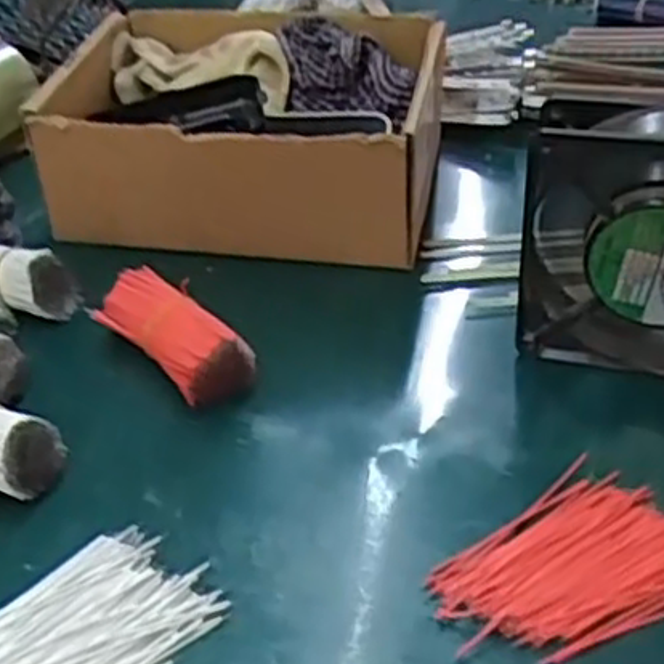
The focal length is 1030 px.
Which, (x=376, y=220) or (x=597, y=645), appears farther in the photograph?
(x=376, y=220)

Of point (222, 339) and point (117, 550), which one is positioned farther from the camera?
point (222, 339)

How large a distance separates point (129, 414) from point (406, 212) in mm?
179

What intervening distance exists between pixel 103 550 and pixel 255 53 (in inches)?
13.36

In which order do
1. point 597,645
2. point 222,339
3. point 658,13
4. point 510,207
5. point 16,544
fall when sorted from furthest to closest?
point 658,13 → point 510,207 → point 222,339 → point 16,544 → point 597,645

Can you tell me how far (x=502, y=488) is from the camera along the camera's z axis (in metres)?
0.43

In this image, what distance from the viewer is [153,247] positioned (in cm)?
57.1

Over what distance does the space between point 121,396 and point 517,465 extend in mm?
181

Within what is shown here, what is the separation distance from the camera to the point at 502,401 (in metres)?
0.47

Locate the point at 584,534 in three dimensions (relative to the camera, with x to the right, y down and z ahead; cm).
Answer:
(9.5, 7.6, 39.8)

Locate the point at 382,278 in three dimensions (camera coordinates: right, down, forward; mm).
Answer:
(27, -29, 565)

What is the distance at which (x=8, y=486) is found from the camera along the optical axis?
1.366ft

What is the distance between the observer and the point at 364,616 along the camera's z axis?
0.38 meters

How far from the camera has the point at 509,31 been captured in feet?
2.35

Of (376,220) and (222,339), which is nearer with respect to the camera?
(222,339)

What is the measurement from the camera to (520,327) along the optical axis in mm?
491

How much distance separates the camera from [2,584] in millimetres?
395

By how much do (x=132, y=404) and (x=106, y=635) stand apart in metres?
0.13

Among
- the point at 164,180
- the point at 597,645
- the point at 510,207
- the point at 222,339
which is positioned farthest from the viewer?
the point at 510,207

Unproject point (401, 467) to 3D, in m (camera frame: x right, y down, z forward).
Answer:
(0.029, 0.056, 0.436)

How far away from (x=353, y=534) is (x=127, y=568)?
0.290ft

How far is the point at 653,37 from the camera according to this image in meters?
0.81

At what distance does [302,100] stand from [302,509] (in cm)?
28.5
